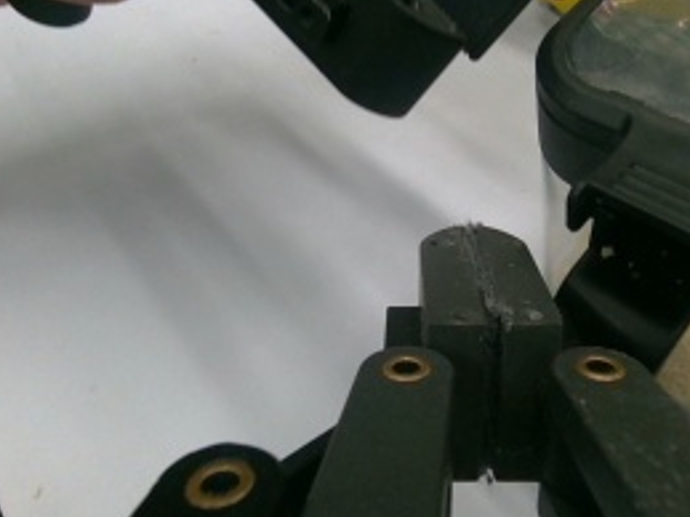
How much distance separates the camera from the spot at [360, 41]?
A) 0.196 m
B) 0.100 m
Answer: B
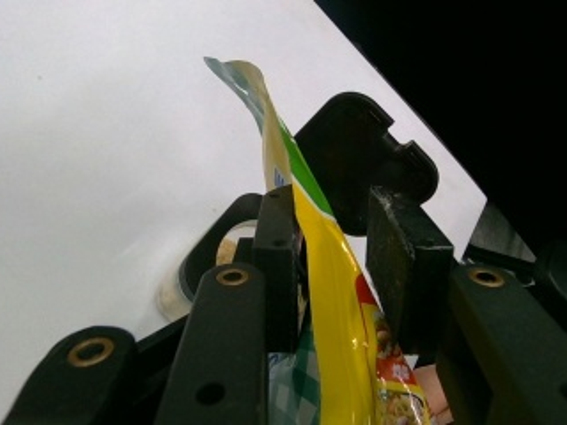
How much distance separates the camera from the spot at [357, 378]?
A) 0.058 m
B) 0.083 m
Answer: B
